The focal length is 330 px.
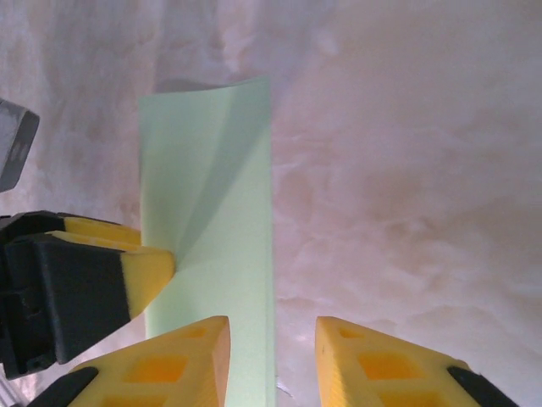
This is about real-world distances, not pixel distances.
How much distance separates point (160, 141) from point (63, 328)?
12.4 cm

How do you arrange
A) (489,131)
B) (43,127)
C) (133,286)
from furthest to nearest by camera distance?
(43,127) → (133,286) → (489,131)

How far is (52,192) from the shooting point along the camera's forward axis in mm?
343

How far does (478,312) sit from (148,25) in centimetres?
24.6

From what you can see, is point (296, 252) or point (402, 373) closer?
point (402, 373)

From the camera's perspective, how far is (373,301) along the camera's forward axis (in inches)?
5.41

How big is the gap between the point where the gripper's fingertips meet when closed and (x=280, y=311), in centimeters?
7.7

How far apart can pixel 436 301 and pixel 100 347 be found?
0.29 metres

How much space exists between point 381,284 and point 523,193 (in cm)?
5.9

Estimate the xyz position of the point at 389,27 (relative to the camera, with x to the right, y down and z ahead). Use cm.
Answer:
(4.5, -6.9, 12.7)

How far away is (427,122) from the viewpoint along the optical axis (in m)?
0.12

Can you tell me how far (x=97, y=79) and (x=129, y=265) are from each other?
0.18m

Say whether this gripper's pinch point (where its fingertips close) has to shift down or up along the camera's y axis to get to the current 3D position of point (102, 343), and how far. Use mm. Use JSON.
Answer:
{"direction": "down", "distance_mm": 86}

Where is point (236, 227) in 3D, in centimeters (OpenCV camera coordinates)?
(-1.9, 1.1, 18.3)

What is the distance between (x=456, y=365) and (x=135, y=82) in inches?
9.72

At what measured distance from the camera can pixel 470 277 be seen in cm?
11.5

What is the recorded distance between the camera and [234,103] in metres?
0.18

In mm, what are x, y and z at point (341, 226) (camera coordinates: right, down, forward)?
(31, 9, 145)

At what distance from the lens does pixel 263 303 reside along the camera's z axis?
0.17 m

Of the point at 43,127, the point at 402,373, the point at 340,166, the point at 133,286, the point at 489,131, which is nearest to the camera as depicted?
the point at 402,373

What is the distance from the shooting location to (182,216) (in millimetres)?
211

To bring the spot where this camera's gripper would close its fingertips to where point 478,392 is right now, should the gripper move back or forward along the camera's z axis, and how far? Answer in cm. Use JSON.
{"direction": "back", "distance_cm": 3.7}

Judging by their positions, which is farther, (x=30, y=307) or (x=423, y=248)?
(x=30, y=307)

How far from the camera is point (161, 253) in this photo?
19.0 centimetres

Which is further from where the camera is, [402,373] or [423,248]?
[423,248]

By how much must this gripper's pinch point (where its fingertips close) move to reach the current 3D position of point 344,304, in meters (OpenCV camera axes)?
(0.031, 0.008, 0.053)

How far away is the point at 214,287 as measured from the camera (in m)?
0.20
